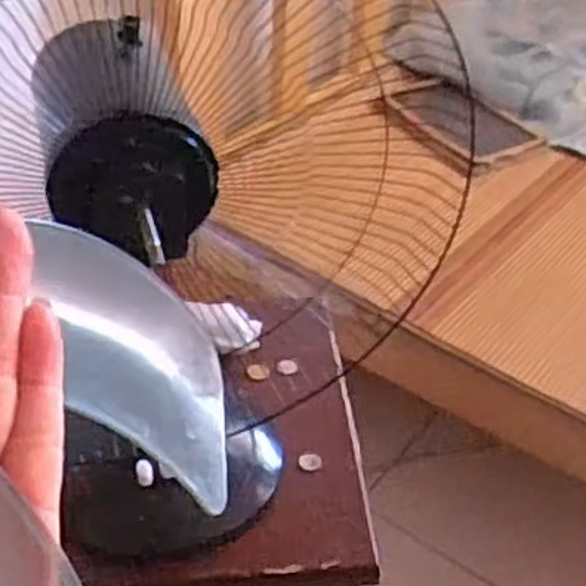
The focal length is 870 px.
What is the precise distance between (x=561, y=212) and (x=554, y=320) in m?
0.24

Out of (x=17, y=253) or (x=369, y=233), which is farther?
(x=369, y=233)

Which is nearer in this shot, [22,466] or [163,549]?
[22,466]

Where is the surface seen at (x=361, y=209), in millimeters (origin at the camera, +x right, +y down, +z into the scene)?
(48, -57, 610)

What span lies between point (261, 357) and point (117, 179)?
32.2cm

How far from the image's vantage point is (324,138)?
1.887 ft

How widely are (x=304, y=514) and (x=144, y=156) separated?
32.2 centimetres

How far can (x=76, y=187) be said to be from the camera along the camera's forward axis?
1.788ft

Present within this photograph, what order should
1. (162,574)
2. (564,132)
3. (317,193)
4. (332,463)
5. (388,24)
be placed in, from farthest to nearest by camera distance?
(564,132)
(332,463)
(162,574)
(317,193)
(388,24)

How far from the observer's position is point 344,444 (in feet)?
2.50

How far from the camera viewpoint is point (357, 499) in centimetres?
71.0

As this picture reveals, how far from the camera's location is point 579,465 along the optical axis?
3.430 feet

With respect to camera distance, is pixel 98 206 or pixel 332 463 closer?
pixel 98 206

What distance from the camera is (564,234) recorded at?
1.17m

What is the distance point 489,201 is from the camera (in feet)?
3.99

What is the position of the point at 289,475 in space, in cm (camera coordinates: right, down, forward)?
(-0.3, 15.4, 72.7)

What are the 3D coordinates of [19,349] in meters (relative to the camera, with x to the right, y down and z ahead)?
(-0.075, 0.016, 0.242)

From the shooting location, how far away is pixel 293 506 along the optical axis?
0.71 metres

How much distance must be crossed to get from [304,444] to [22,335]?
532mm

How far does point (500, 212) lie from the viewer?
1205 mm

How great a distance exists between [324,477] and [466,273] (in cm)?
46.9

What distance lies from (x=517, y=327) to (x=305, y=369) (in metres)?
0.35

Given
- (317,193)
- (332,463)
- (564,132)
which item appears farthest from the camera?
(564,132)
